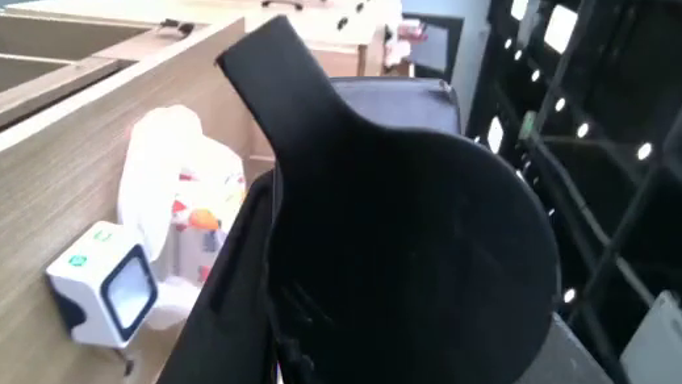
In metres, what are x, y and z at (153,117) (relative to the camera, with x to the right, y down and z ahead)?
(-0.233, -0.092, 0.518)

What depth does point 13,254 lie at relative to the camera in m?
0.367

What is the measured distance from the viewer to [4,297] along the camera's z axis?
36.5 centimetres

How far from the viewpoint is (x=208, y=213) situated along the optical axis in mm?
577

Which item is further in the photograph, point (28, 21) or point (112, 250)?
point (28, 21)

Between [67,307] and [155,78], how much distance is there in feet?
1.013

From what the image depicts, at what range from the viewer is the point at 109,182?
1.642 feet

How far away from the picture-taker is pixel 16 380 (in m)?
0.394

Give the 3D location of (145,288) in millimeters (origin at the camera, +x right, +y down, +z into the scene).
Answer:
(-237, 117, 499)

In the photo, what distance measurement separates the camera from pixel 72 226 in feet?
1.456

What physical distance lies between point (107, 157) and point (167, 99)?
0.499 ft

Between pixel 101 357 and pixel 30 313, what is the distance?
0.585ft

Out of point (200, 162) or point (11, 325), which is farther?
point (200, 162)

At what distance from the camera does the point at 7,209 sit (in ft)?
1.157

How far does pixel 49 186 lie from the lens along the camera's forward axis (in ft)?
1.310

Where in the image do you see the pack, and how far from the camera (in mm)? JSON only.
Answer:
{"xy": [203, 197], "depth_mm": 572}

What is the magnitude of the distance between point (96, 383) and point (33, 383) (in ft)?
0.438

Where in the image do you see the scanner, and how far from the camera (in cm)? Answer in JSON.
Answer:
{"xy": [103, 287], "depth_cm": 42.4}

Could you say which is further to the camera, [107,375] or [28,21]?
[28,21]
